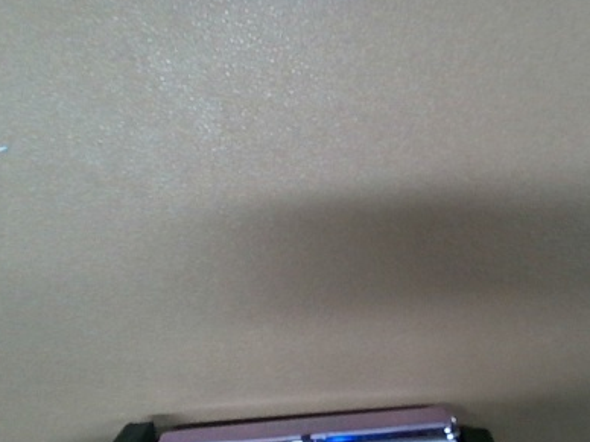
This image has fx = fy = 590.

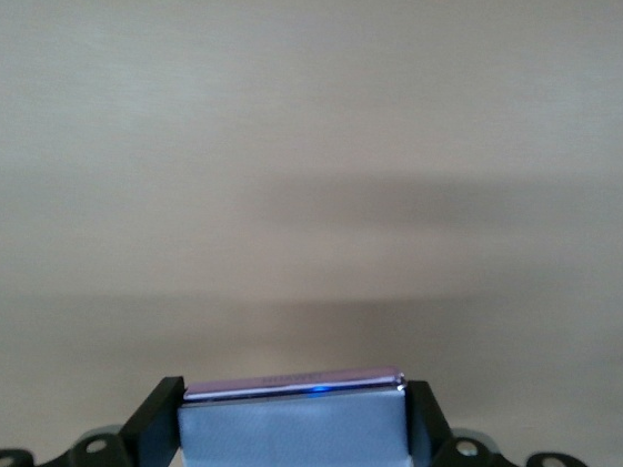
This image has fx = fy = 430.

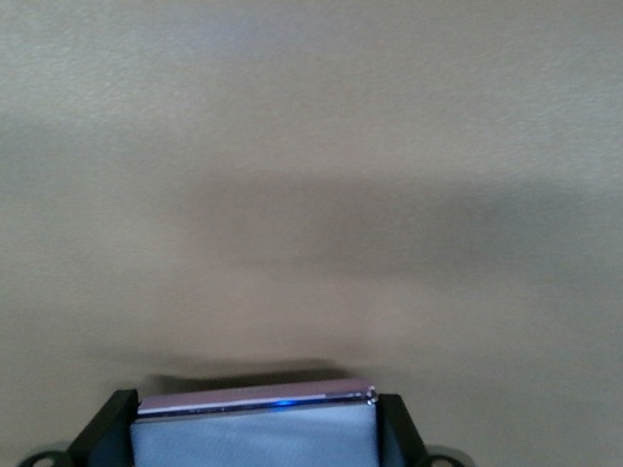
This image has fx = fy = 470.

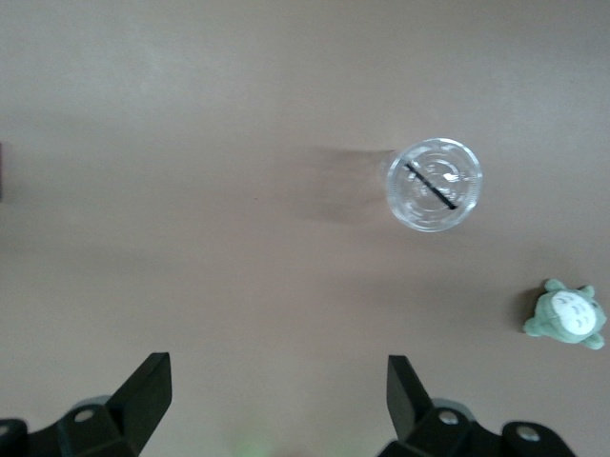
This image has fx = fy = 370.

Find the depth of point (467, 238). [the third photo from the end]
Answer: 27.3 centimeters
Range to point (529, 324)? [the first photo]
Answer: 14.1 centimeters
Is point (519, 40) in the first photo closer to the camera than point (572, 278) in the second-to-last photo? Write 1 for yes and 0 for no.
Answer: 1
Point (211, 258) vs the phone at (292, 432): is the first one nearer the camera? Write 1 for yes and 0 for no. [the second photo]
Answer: 0
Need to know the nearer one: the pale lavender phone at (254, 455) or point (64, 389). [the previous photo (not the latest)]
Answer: the pale lavender phone at (254, 455)
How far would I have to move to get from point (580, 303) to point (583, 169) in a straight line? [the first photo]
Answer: 3.3 centimeters
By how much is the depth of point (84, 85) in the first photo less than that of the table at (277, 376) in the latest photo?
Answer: 44.7 centimeters
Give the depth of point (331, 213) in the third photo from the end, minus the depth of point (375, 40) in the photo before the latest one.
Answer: 12.9 centimeters
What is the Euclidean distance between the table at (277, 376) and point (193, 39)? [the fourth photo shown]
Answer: 51.0 centimeters
